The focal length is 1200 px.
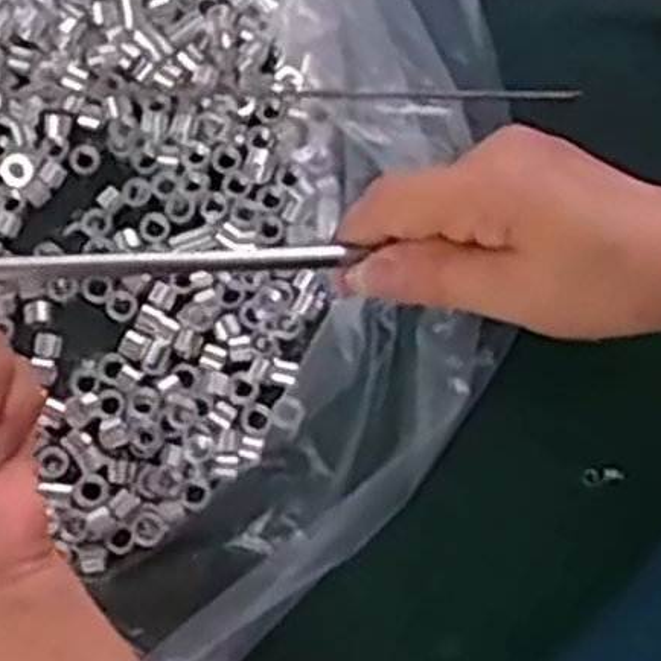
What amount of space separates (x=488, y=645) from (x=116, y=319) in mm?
188

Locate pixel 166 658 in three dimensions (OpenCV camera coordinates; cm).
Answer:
(-5.9, 11.7, 43.2)

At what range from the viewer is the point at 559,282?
40.6 centimetres

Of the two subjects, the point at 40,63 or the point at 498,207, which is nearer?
the point at 498,207

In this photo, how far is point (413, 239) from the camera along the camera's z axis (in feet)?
1.379

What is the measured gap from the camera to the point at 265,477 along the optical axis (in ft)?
1.505

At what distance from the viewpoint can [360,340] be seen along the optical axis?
0.465 meters

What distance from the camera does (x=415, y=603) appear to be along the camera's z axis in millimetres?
457

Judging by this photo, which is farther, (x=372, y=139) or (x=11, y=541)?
(x=372, y=139)

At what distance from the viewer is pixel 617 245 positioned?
399mm

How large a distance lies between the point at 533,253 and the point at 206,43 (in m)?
0.169

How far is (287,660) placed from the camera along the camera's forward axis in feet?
1.459

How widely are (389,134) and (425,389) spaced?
102 millimetres

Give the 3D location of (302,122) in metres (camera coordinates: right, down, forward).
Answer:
(-0.011, -0.085, 0.486)

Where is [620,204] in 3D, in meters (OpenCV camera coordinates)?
(0.097, -0.042, 0.411)

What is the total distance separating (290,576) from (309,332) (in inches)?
3.69

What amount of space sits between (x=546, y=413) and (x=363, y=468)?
7.4cm

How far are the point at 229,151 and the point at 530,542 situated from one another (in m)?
0.193

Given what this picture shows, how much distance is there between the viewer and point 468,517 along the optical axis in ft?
1.531

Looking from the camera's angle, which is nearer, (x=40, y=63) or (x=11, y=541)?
(x=11, y=541)

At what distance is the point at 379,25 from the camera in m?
0.479
